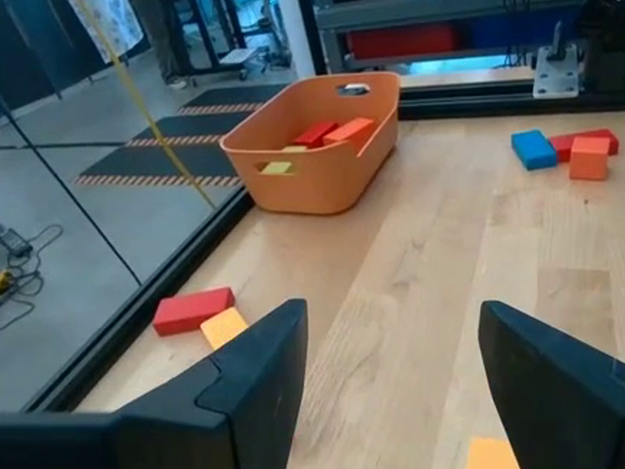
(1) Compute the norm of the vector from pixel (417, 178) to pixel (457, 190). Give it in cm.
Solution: About 5.1 cm, straight-line.
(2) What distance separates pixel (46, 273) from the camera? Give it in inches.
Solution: Depth: 87.6 in.
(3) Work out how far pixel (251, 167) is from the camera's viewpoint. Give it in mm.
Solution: About 463 mm.
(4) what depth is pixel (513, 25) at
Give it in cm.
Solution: 185.3 cm or so.
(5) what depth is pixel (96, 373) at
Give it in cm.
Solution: Maybe 35.8 cm.
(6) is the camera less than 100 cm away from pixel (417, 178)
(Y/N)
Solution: Y
